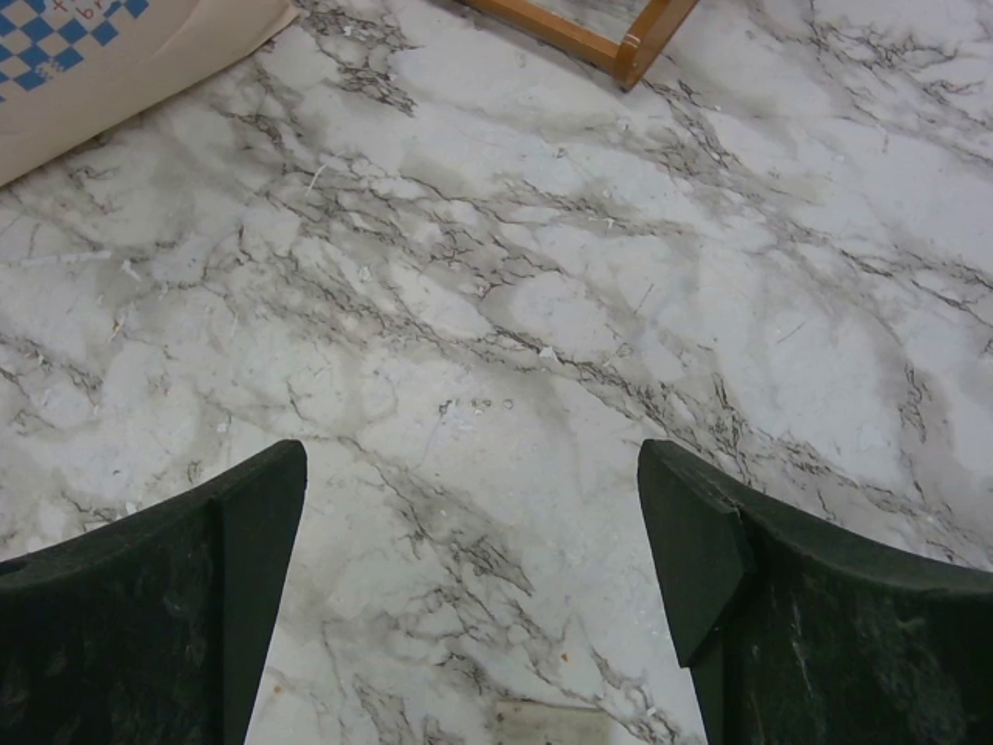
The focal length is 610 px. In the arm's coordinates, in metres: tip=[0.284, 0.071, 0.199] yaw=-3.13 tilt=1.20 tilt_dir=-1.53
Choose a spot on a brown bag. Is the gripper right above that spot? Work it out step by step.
Brown bag: pixel (84, 62)
Where the gripper would land: (513, 518)
Offset right in the image ≈ -0.227 m
Offset up in the image ≈ 0.243 m
Image right, in the arm's axes = (cos(yaw), sin(yaw)) = (cos(-3.13), sin(-3.13)) = (-1.000, -0.012)
Image up, in the arm's axes = (-sin(yaw), cos(yaw)) = (0.012, -1.000)
Move = offset right × image right + offset up × image up = -0.227 × (-1.000, -0.012) + 0.243 × (0.012, -1.000) = (0.230, -0.240) m
New position = tip + move = (0.284, 0.071) + (0.230, -0.240) = (0.514, -0.169) m
Distance to move = √(0.230² + (-0.240)²) = 0.332 m
Lined up (within 0.02 m)? 0.332 ≥ 0.02, so no
